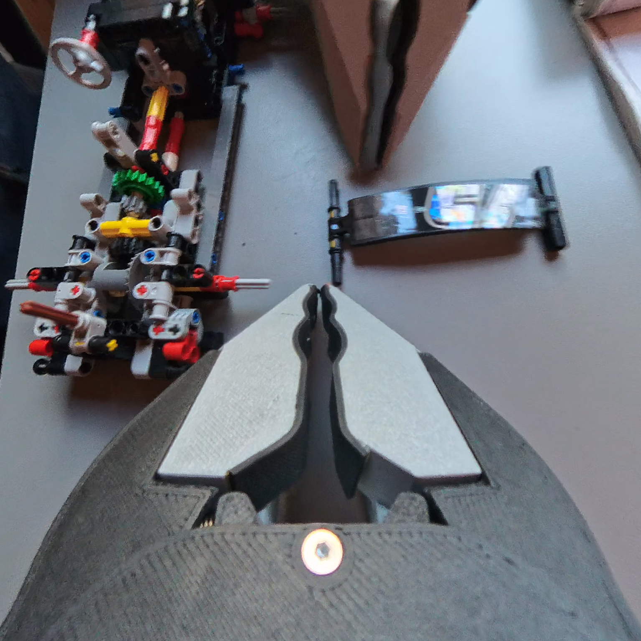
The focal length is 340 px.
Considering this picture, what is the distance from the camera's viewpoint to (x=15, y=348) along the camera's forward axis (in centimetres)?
17.8

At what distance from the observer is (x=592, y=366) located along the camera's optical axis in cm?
13.5

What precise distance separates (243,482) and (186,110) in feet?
0.689

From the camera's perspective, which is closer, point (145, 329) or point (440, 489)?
point (440, 489)

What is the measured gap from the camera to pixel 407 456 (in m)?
0.068

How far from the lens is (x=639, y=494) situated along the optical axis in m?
0.121

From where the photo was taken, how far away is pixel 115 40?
0.166 metres

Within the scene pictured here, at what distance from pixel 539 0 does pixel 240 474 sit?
0.276 metres

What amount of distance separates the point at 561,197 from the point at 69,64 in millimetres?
316

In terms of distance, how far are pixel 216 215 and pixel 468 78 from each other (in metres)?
0.153

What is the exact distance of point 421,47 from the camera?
139mm

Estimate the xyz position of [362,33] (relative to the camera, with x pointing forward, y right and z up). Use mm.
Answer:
(134, 16, 113)

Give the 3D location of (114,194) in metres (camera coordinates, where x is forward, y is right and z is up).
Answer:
(0.178, -0.109, 0.066)

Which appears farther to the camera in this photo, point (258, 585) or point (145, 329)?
point (145, 329)

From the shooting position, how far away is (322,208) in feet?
0.569

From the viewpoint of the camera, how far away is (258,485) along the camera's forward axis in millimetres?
67

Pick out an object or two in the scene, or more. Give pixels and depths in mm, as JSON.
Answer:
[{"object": "thin black axle", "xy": [334, 231], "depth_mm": 161}, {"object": "curved black panel", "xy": [440, 209], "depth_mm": 147}, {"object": "partly built brick model", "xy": [136, 223], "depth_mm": 154}]
